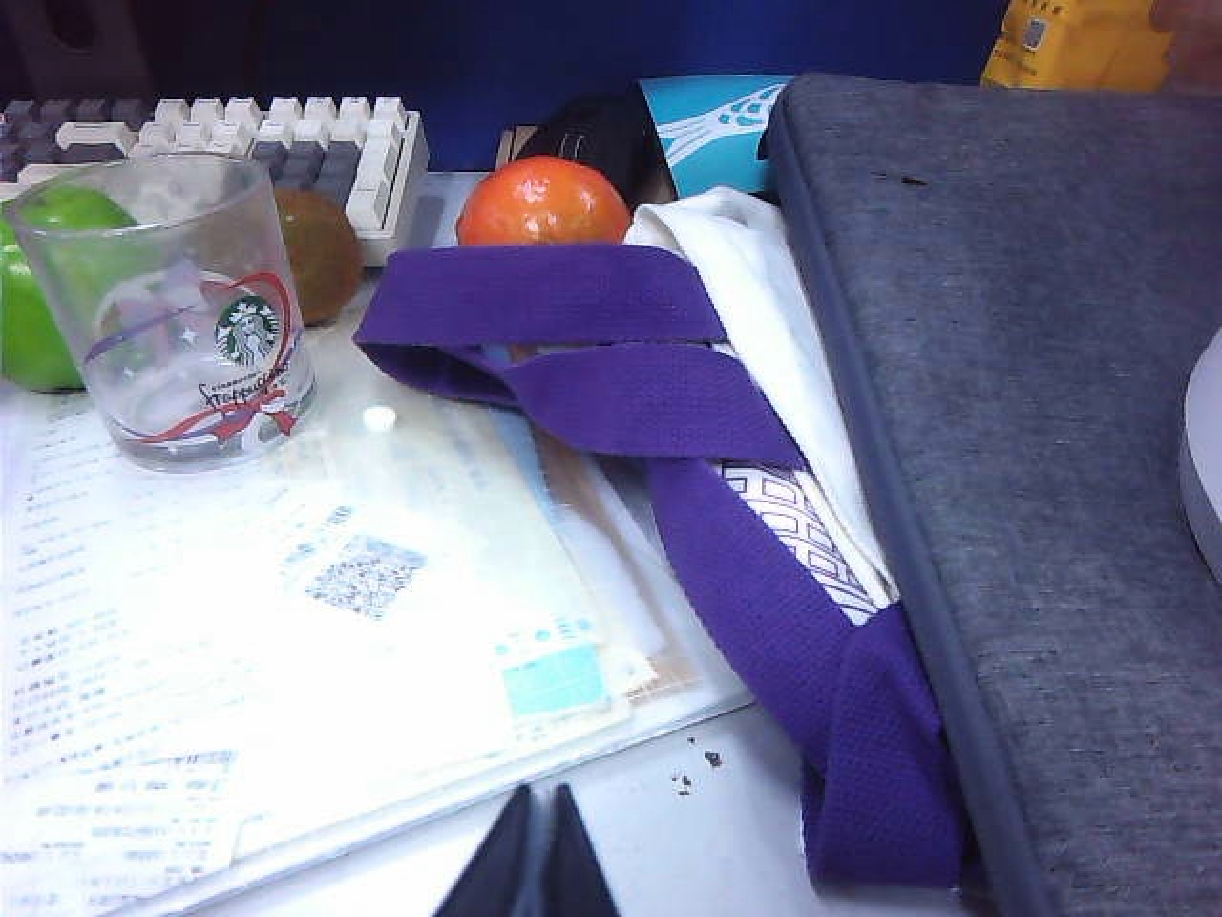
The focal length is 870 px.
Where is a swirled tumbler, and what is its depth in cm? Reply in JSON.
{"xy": [180, 304], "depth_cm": 27.3}
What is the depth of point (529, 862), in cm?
8.0
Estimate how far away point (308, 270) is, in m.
0.371
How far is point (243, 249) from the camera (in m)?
0.278
